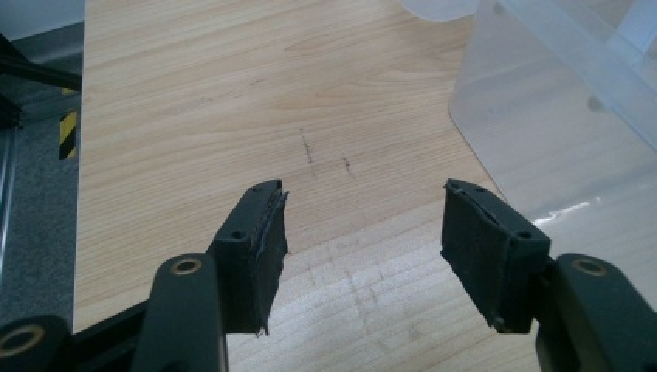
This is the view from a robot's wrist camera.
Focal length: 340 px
**Roughly how far is pixel [78, 55] from pixel [75, 129] in the actual scene?
Options: 8 in | 15 in**
15 in

**How far away from the viewer does pixel [56, 137] sit?
Options: 67 in | 41 in**
41 in

**Work out how far pixel [512, 112] is from the camera's viewpoint.
Options: 2 in | 7 in | 3 in**
7 in

**Please tell me the depth of pixel [623, 67] as seen from the camera.
Options: 3 in | 4 in | 6 in | 9 in**
4 in

**camera distance: pixel [78, 55] less than pixel [75, 129]?
Options: Yes | No**
No

**Where along the depth axis is pixel [417, 96], counting from the camera?
Options: 9 in | 18 in | 2 in | 5 in**
9 in

**Is pixel [285, 72] at less than 7 in from the camera?
Options: No | Yes**
No

**Give an estimate of the distance between pixel [512, 112] and pixel [417, 96].
Options: 5 in | 3 in**
3 in

